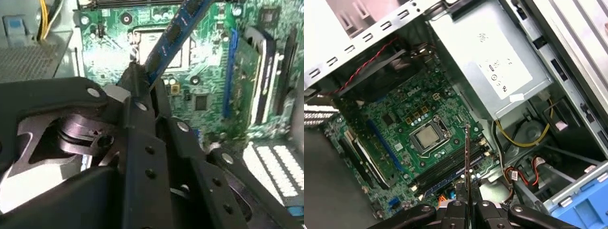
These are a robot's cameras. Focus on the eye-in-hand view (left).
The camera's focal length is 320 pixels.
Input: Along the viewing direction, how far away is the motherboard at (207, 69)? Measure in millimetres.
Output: The depth is 367 millimetres.
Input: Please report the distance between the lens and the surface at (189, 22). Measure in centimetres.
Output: That's 15.2 centimetres.
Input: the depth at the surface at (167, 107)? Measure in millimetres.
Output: 144 millimetres, roughly.
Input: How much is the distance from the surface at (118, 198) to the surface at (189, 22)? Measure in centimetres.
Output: Around 10.1 centimetres, point to point.
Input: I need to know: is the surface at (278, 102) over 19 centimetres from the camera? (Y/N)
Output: Y
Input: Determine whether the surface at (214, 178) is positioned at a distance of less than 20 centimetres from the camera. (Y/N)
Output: Y
